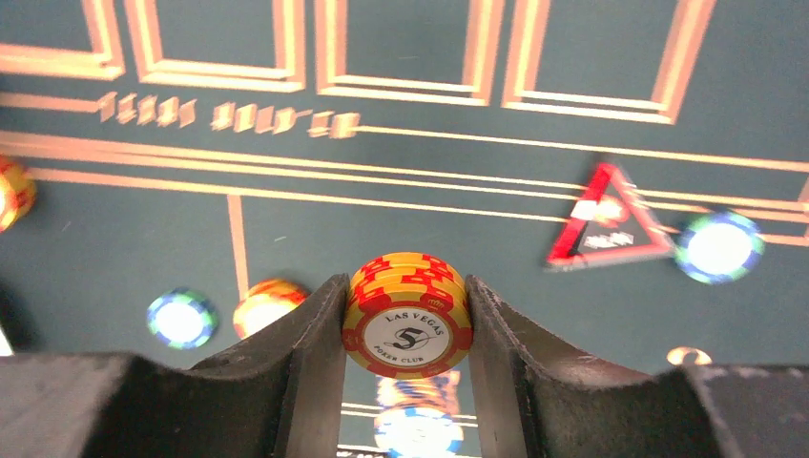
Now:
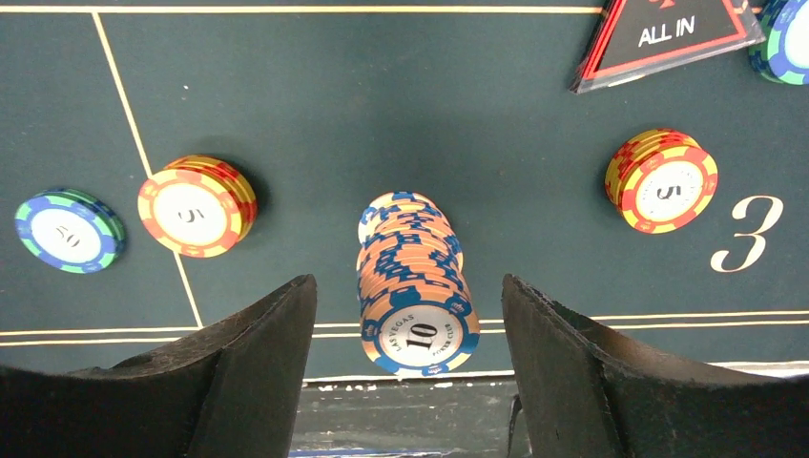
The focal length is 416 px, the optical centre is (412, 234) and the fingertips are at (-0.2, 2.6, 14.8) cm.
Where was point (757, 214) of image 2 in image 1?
[689, 361]
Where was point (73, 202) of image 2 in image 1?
[190, 302]
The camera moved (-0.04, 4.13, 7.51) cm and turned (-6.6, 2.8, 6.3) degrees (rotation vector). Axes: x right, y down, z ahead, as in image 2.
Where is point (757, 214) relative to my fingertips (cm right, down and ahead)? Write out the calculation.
In image 1: (689, 361)
Lens distortion: small
Without the rotation = (689, 361) rotated by (6.6, -2.8, -6.3) degrees = (664, 279)
Shift in x = 664 - 757 = -93 px
Pixels from centre = 664 - 412 = 252 px
Depth = (focal length · move right - pixels from centre · move ahead) / shift = (416 · (-0.04) - 252 · 7.51) / (-93) = (-16.64 - 1892.52) / (-93) = -1909.16 / (-93) = 20.5 cm
Right of the camera ≈ 17.3 cm
Down from the camera ≈ -1.0 cm
Offset = (right, down, depth) - fingertips = (17.3, -1.0, 20.5) - (-0.2, 2.6, 14.8) = (17.5, -3.6, 5.7) cm
Would closing now pinch that exact spot? no
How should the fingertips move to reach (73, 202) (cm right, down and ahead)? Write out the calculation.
In image 1: (190, 302)
Lens distortion: small
Without the rotation = (190, 302) rotated by (6.6, -2.8, -6.3) degrees = (173, 280)
Shift in x = 173 - 73 = 100 px
Pixels from centre = 173 - 412 = -239 px
Depth = (focal length · move right - pixels from centre · move ahead) / shift = (416 · (-0.04) - (-239) · 7.51) / 100 = (-16.64 - (-1794.89)) / 100 = 1778.25 / 100 = 17.8 cm
Right of the camera ≈ -14.7 cm
Down from the camera ≈ -1.4 cm
Offset = (right, down, depth) - fingertips = (-14.7, -1.4, 17.8) - (-0.2, 2.6, 14.8) = (-14.5, -4.0, 3.0) cm
Would closing now pinch that exact spot? no
